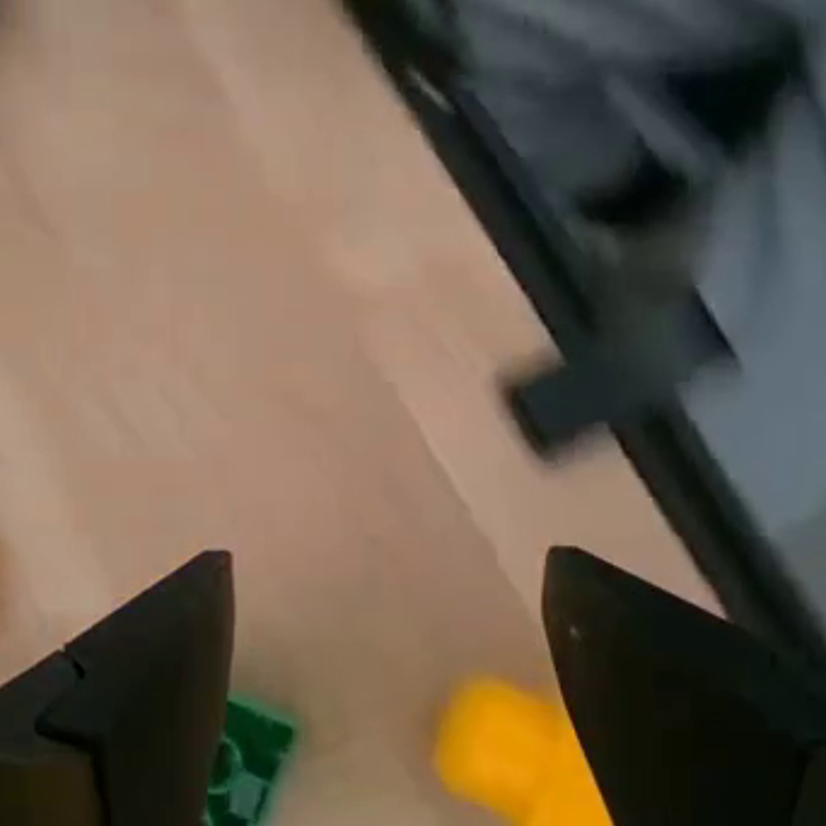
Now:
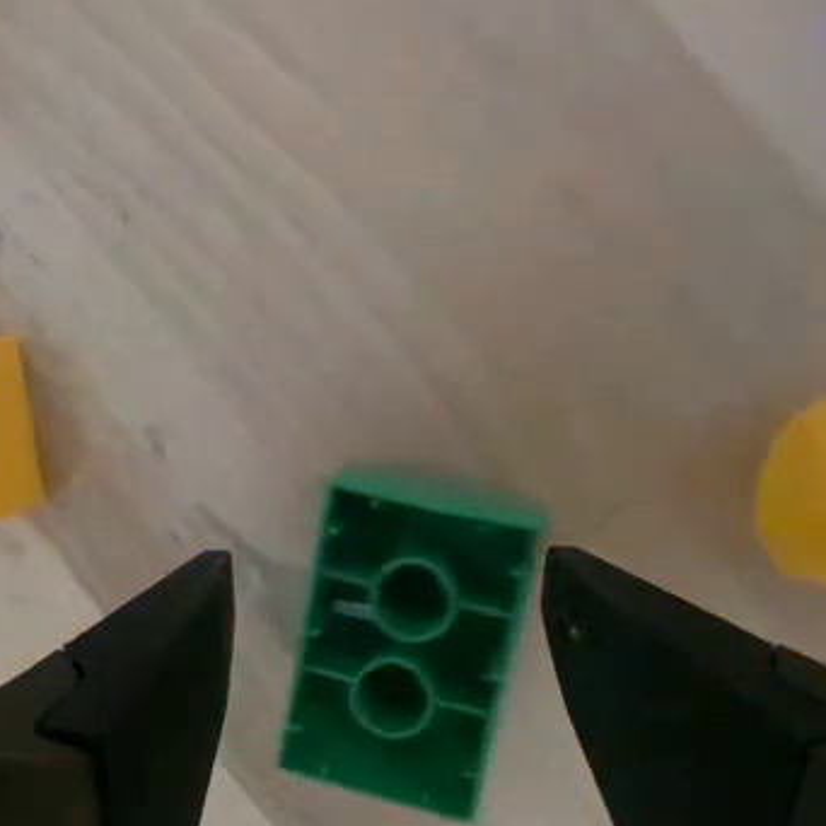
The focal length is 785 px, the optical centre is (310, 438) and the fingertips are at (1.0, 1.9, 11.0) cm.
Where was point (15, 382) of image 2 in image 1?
out of view
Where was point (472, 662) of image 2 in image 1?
[240, 815]
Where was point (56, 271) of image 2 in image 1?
[21, 498]
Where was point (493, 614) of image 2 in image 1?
[259, 782]
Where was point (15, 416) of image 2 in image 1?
out of view
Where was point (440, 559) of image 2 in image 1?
[236, 739]
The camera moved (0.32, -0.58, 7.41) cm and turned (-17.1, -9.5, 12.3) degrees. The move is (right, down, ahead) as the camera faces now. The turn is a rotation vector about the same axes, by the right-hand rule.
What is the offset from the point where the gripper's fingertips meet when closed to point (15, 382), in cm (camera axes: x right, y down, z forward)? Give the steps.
Match in image 1: out of view, so can't triangulate
Estimated depth ≈ 14.1 cm
Right of the camera = (x - centre x) * depth / focal length = (15 - 310) * 14.1 / 785 = -5.3 cm
Down from the camera = (y - centre y) * depth / focal length = (382 - 438) * 14.1 / 785 = -1.0 cm
From the fingertips = (right, down, depth) - fingertips = (-5.3, -1.0, 14.1) - (1.0, 1.9, 11.0) = (-6.3, -2.9, 3.1) cm
Would closing now pinch that exact spot? no
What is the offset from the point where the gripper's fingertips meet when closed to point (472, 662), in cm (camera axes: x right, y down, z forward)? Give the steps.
Match in image 1: (240, 815)
Lens distortion: small
With the camera's turn undone = (240, 815) rotated by (17.1, 9.5, -12.3) degrees = (422, 551)
Disparity in y = 551 - 662 = -111 px
Pixels from centre = 551 - 438 = 113 px
Depth = (focal length * move down - pixels from centre * move ahead) / disparity = (785 * (-0.58) - 113 * 7.41) / (-111) = (-455.3 - 837.33) / (-111) = -1292.63 / (-111) = 11.6 cm
Right of the camera = (x - centre x) * depth / focal length = (472 - 310) * 11.6 / 785 = 2.4 cm
Down from the camera = (y - centre y) * depth / focal length = (662 - 438) * 11.6 / 785 = 3.3 cm
From the fingertips = (right, down, depth) - fingertips = (2.4, 3.3, 11.6) - (1.0, 1.9, 11.0) = (1.4, 1.4, 0.6) cm
Would closing now pinch that exact spot? maybe
